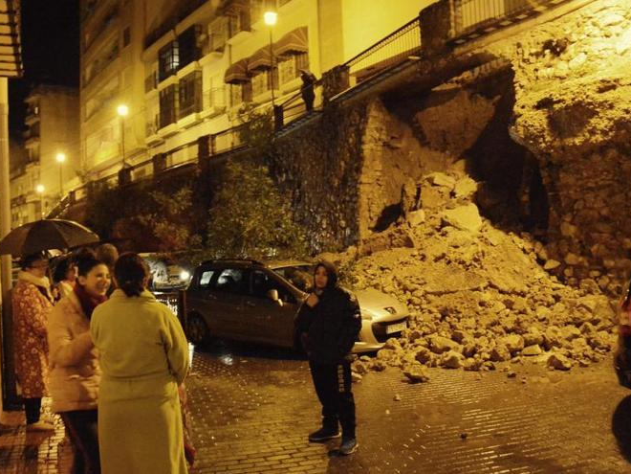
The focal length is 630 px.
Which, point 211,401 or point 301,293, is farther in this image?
point 301,293

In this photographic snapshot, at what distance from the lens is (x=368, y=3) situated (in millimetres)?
25702

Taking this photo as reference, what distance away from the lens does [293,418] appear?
23.5 feet

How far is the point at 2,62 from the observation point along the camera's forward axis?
602 cm

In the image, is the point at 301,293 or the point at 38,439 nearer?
the point at 38,439

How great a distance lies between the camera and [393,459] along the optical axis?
569 centimetres

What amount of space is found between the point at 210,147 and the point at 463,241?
18036 millimetres

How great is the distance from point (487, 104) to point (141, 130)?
37.8m

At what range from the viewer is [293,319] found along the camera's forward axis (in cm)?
1041

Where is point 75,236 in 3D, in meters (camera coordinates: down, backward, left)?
(-0.01, -7.70, 2.91)

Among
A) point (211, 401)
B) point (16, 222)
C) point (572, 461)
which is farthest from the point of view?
point (16, 222)

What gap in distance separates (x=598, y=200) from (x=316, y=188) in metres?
9.66

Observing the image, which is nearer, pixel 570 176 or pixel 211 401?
pixel 211 401

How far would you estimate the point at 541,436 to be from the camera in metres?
6.10

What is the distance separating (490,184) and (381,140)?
10.8 feet

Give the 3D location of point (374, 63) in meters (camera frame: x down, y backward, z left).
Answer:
(-5.75, -20.83, -1.96)

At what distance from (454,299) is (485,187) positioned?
4449mm

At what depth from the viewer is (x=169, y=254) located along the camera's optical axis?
2200 cm

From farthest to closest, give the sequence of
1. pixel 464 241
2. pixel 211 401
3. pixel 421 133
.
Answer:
pixel 421 133 → pixel 464 241 → pixel 211 401

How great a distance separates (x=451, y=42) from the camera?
1487 centimetres

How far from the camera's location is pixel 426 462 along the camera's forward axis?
557cm

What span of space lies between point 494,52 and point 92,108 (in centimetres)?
5223

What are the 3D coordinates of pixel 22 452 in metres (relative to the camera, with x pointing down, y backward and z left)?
(2.14, -6.34, 2.92)
